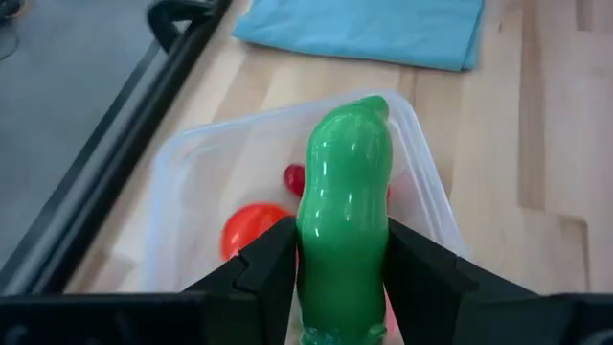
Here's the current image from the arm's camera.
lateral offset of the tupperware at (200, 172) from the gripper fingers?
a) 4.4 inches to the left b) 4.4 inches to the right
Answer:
a
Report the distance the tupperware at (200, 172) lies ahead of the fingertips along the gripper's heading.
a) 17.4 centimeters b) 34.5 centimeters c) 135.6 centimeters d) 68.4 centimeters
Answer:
a
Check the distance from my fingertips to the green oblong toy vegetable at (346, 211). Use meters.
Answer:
0.024 meters.
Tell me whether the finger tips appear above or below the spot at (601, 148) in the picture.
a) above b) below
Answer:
b
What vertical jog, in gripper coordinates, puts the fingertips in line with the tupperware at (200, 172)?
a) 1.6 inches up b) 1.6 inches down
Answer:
b
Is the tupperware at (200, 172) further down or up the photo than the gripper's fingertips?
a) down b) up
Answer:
b
